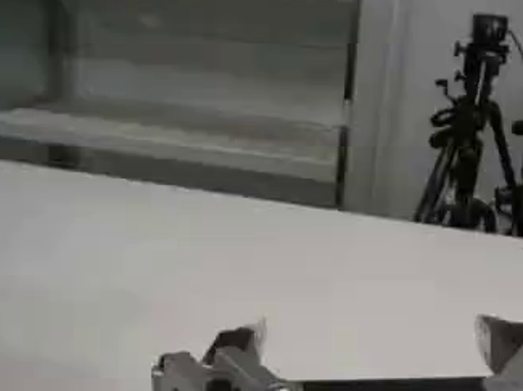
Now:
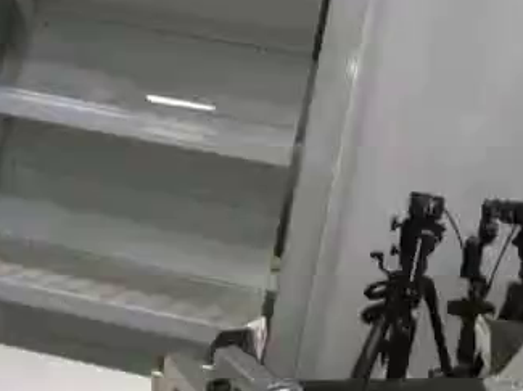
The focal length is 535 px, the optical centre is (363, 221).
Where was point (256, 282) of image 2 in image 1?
[329, 118]
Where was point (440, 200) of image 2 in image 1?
[503, 20]
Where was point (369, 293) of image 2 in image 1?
[435, 120]
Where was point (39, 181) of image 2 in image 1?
[114, 39]
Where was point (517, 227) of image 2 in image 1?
out of view
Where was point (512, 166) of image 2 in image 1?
out of view
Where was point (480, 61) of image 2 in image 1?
out of view
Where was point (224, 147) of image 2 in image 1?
out of view
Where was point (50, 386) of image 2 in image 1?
[182, 209]
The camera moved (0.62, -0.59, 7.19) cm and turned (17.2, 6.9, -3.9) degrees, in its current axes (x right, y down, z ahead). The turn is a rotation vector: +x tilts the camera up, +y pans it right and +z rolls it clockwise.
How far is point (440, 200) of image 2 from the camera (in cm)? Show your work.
Same point in image 1: (503, 20)
Lens distortion: small
With the camera's turn undone = (503, 20) rotated by (-17.2, -6.9, 3.9) degrees = (436, 199)
Shift in x = 436 - 440 = -4 px, too small to triangulate
Depth: about 103.5 cm
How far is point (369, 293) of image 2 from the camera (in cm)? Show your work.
Same point in image 1: (435, 120)
Lens distortion: small
With the camera's turn undone = (435, 120) rotated by (-17.2, -6.9, 3.9) degrees = (370, 285)
Shift in y = 285 - 293 = -8 px, too small to triangulate
Depth: about 125.3 cm
